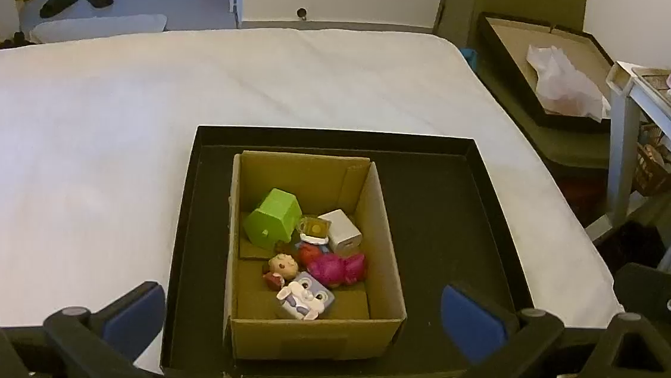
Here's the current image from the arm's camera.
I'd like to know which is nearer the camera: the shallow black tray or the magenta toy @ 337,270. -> The magenta toy.
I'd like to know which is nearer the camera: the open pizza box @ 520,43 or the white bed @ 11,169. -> The white bed.
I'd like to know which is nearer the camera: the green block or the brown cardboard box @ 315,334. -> The brown cardboard box.
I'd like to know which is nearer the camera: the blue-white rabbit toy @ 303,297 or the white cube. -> The blue-white rabbit toy.
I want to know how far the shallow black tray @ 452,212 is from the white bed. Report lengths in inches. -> 26 inches.
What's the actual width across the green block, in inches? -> 2 inches.
